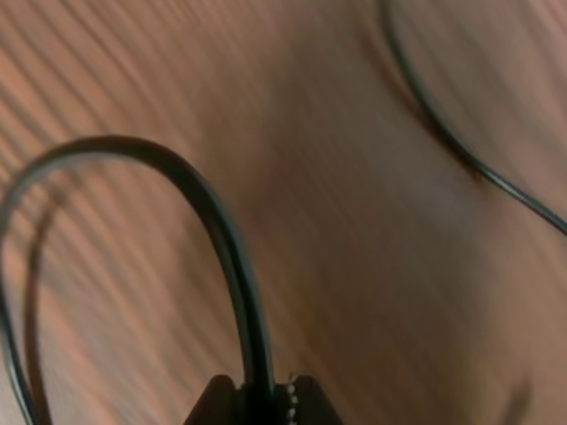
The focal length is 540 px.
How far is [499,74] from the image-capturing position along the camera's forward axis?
27.5 centimetres

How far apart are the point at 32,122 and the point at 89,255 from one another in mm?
53

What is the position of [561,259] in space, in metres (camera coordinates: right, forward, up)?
(0.138, 0.273, -0.023)

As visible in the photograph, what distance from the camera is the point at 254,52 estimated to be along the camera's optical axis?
23.1cm

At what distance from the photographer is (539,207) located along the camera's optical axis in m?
0.272

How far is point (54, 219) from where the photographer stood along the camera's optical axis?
0.194 m

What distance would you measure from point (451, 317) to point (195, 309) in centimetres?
11.6

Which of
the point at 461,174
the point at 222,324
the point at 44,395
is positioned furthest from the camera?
the point at 461,174

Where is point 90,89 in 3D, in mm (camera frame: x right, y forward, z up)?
(-74, 205, 47)

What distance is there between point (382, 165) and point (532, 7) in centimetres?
13.2

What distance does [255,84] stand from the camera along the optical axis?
0.229m

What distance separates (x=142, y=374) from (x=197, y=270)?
0.141ft

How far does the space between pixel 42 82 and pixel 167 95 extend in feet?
0.153

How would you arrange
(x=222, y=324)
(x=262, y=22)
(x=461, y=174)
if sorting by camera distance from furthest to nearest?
(x=461, y=174)
(x=262, y=22)
(x=222, y=324)

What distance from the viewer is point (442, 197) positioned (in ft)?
0.831

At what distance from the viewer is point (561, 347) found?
0.265 m

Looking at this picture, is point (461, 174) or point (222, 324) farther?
point (461, 174)

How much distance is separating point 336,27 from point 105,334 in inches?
6.45

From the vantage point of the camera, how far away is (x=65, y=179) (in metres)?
0.197

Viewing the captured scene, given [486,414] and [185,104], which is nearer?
[185,104]

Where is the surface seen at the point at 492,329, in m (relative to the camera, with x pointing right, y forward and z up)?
(0.097, 0.253, -0.054)

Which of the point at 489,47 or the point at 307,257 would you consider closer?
the point at 307,257

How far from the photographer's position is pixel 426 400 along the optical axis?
23.6 cm
